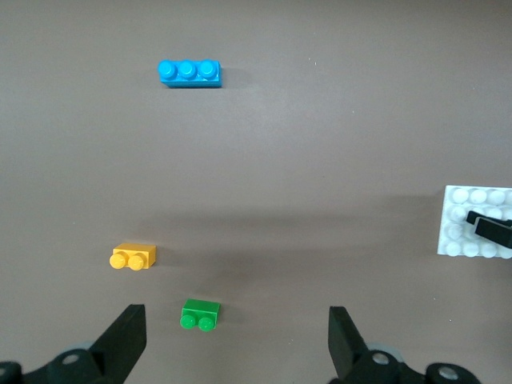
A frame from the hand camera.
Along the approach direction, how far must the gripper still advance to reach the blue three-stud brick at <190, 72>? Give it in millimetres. 337mm.
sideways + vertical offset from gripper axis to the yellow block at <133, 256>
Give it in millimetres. The gripper should go 203mm left and 73mm down.
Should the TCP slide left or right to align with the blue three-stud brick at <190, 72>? Should be left.
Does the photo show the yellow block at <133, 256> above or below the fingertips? In the photo, the yellow block at <133, 256> is above the fingertips.
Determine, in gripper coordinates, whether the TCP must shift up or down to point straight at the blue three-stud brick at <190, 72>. It's up.
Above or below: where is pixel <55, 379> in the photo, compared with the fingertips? In the photo, pixel <55, 379> is below the fingertips.
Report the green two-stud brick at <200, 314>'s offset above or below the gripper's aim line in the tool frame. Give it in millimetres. Shift 181mm down.
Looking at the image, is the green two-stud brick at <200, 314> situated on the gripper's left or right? The green two-stud brick at <200, 314>? left.
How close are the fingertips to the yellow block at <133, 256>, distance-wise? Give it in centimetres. 41.5cm from the fingertips.
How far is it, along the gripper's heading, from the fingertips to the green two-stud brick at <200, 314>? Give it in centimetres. The green two-stud brick at <200, 314> is 36.6cm ahead.
